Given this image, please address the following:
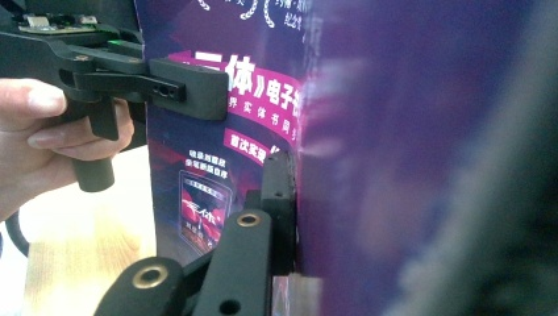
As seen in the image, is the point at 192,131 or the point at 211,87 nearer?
the point at 211,87

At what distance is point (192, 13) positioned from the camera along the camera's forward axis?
0.423 feet

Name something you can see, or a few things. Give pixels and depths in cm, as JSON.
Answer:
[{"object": "purple cover", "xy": [217, 152], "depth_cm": 15.0}]

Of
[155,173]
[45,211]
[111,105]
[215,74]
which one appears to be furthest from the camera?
[45,211]

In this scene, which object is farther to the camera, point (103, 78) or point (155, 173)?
point (155, 173)

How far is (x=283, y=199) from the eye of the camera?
88 mm

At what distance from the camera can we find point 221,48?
5.13 inches

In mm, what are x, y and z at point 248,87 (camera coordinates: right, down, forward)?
(-14, -32, 130)

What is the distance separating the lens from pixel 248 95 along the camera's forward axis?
0.430 feet

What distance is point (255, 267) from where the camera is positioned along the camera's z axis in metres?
0.060

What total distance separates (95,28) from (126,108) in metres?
0.056

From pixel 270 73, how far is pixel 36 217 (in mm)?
383

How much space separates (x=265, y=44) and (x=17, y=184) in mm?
192

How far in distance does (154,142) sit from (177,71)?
50 mm

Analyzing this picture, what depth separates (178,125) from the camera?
0.504 ft

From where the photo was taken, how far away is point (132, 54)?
0.542 feet

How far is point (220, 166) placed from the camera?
152 mm

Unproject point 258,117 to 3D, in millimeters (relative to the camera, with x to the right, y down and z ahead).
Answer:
(-9, -18, 133)
